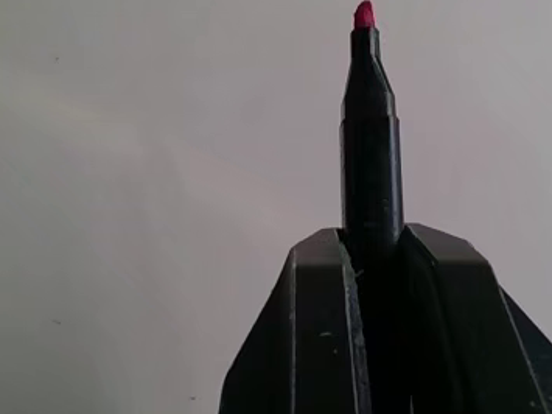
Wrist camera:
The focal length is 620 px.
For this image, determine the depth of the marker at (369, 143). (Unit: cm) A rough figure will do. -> approximately 9 centimeters
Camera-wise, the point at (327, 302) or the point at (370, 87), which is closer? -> the point at (327, 302)
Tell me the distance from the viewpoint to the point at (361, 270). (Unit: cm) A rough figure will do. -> approximately 9 centimeters
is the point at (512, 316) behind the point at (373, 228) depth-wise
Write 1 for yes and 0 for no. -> 0
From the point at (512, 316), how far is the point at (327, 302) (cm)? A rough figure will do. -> approximately 2 centimeters
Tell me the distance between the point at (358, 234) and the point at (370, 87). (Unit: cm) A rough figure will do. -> approximately 2 centimeters
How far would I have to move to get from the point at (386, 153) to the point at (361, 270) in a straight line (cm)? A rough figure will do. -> approximately 2 centimeters
